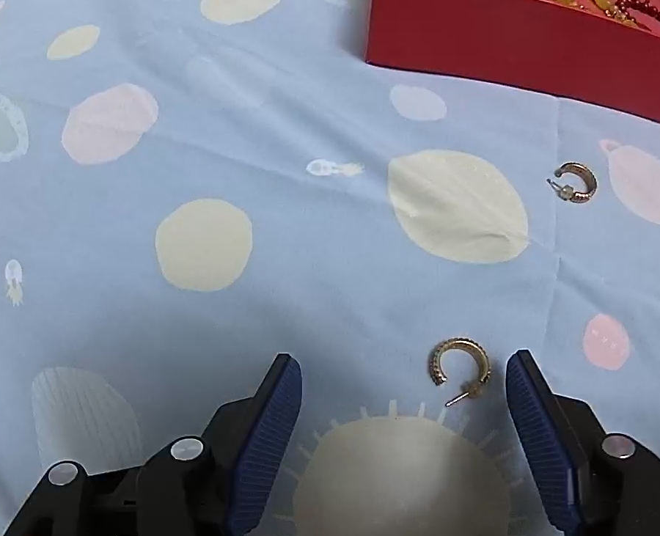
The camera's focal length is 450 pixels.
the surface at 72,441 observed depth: 11.6 cm.
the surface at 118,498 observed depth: 7.4 cm.
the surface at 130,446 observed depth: 11.7 cm.
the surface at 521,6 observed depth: 14.1 cm.
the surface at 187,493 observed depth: 7.1 cm.
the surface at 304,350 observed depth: 13.1 cm.
